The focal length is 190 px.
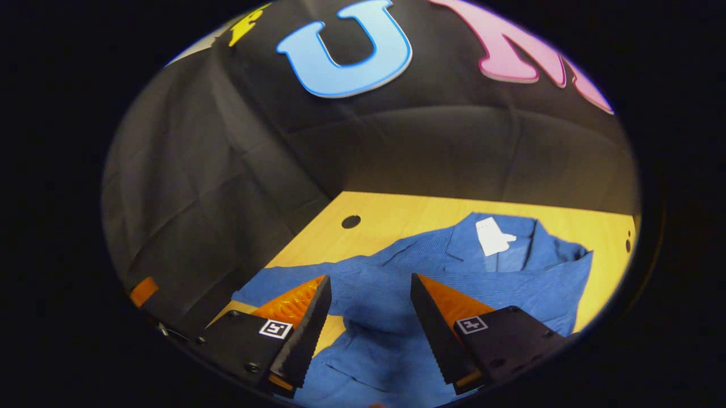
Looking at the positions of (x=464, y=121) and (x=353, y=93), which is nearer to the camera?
(x=464, y=121)

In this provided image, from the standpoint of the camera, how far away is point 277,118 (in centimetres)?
48.6

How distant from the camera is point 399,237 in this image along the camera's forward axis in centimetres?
39.1

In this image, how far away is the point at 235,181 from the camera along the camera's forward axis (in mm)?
603

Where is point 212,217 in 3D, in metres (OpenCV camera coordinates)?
(-0.646, 0.043, 0.571)

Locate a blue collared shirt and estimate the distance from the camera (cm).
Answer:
(454,283), 24.3 cm

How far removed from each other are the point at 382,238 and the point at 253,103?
26.98 inches

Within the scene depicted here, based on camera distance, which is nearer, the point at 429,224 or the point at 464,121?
the point at 464,121

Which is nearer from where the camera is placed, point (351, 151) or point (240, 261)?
point (351, 151)

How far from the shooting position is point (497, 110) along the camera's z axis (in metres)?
0.221

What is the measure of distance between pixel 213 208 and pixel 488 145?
0.945 meters

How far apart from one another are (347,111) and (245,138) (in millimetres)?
463

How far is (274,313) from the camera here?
80 millimetres

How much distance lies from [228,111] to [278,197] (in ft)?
1.613

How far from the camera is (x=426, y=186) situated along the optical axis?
45.8 cm

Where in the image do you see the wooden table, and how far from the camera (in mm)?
(396, 212), 467 mm

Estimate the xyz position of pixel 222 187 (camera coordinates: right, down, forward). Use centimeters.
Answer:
(-58.3, -9.6, 57.6)

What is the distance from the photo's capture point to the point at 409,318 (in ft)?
0.711

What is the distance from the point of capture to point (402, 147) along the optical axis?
402 millimetres
